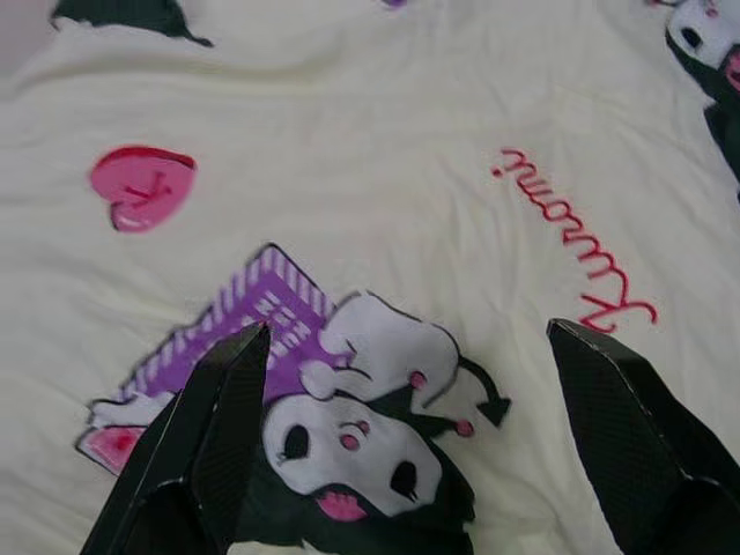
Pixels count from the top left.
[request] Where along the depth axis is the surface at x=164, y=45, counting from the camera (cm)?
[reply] About 34.7 centimeters.
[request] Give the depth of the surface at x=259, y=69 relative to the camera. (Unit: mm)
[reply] It's 349 millimeters away.
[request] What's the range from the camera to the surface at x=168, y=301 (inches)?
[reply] Maybe 10.2 inches.
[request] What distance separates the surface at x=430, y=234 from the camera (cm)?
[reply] Roughly 29.6 centimeters from the viewpoint.
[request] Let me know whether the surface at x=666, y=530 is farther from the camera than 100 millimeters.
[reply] Nope.
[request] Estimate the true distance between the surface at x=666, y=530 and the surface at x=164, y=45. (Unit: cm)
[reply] My estimate is 40.0 centimeters.
